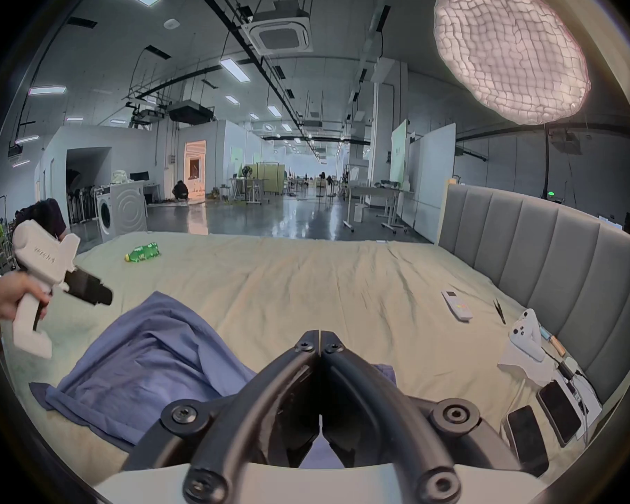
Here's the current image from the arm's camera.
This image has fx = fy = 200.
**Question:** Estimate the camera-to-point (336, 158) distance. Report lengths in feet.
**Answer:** 21.6 feet

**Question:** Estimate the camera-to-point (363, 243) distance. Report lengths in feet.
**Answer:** 3.1 feet

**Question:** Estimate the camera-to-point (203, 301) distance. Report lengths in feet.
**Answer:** 1.4 feet

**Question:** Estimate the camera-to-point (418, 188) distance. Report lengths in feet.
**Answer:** 10.1 feet

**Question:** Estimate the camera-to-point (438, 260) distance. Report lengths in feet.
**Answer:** 2.5 feet

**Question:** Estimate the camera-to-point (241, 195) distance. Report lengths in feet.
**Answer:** 19.3 feet

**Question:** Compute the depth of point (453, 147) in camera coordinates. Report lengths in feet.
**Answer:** 6.2 feet

